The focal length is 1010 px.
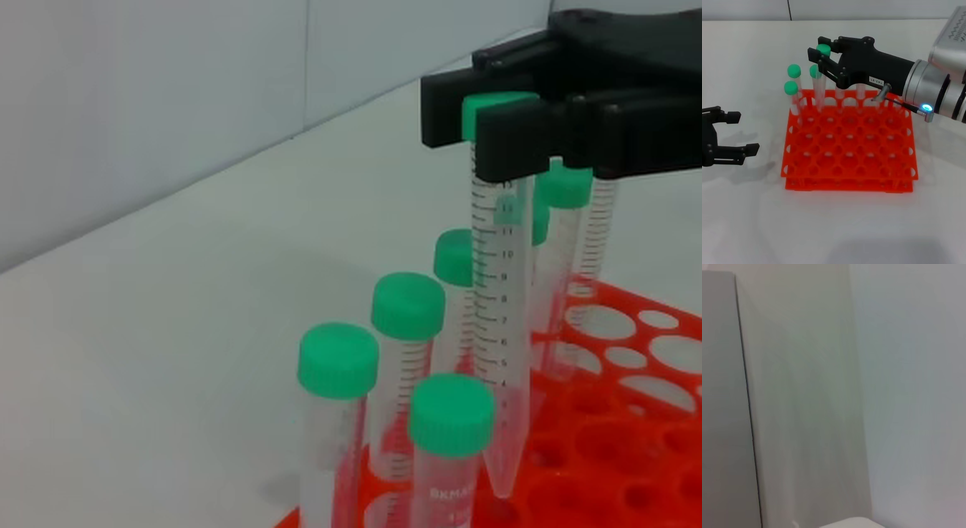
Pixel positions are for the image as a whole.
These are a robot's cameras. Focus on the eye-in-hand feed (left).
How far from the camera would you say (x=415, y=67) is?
78.8 cm

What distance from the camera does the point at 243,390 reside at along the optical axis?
0.431 meters

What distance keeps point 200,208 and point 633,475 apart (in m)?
0.328

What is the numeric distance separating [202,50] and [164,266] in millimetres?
134

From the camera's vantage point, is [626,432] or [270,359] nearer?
[626,432]

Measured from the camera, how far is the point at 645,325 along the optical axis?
39.3 cm

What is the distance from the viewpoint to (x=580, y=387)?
359mm

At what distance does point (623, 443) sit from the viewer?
13.25 inches

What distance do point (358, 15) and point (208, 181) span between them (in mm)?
172

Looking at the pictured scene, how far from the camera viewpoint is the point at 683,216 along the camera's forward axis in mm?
616

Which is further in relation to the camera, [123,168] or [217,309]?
[123,168]

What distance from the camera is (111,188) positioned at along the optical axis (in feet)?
1.818

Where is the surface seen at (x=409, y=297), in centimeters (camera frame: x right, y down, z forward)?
(1.6, 0.9, 27.6)

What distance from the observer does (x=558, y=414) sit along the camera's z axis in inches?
13.56

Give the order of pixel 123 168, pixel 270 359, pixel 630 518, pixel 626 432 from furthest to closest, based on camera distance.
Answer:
pixel 123 168
pixel 270 359
pixel 626 432
pixel 630 518

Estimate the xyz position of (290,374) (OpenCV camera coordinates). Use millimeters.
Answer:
(-27, 49, 444)

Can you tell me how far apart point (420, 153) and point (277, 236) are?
156 millimetres
